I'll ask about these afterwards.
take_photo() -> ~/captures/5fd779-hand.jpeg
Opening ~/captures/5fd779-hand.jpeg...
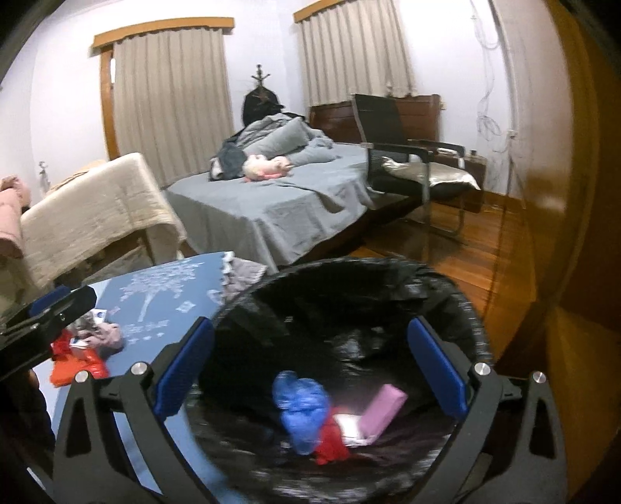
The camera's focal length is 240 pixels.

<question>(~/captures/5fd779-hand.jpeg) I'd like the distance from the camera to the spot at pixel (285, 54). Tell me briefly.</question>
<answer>Roughly 2.55 m from the viewpoint.</answer>
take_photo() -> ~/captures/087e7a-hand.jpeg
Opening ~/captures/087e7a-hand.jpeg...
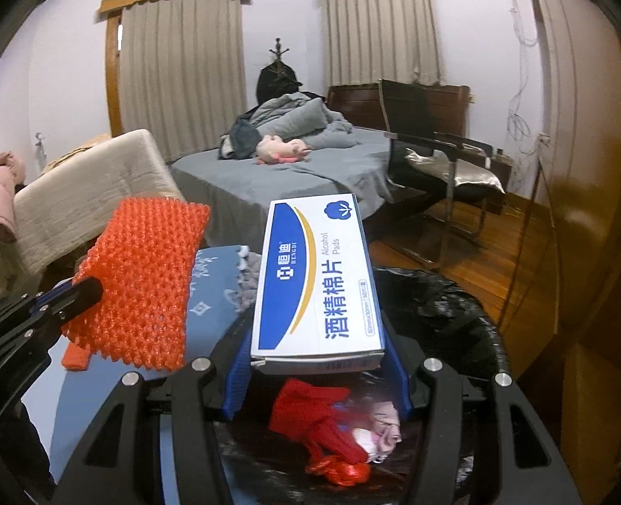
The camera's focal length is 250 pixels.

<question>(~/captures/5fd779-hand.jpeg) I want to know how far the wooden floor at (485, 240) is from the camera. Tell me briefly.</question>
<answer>Close to 1.32 m.</answer>
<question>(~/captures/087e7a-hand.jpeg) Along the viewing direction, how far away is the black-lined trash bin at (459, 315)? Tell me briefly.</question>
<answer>0.27 m from the camera.</answer>
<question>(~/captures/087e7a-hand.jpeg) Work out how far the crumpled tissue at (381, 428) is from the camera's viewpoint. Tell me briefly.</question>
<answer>Depth: 0.28 m.</answer>
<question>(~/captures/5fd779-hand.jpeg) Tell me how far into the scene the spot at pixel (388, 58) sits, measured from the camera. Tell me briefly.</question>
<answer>About 1.76 m from the camera.</answer>
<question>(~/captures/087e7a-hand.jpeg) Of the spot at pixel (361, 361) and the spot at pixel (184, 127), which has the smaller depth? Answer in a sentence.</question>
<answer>The spot at pixel (361, 361) is closest.</answer>
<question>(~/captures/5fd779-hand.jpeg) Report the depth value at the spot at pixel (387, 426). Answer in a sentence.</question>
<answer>The camera is 0.25 m from the spot at pixel (387, 426).</answer>
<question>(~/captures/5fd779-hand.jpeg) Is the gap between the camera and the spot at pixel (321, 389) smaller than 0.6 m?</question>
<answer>Yes</answer>
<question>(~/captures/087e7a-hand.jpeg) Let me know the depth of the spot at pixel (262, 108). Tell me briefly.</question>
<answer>1.65 m or so.</answer>
